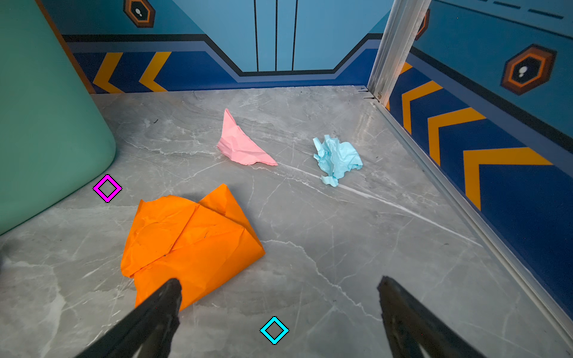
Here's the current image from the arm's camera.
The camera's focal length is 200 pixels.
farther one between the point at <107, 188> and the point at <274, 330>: point at <107, 188>
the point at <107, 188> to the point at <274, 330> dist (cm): 22.7
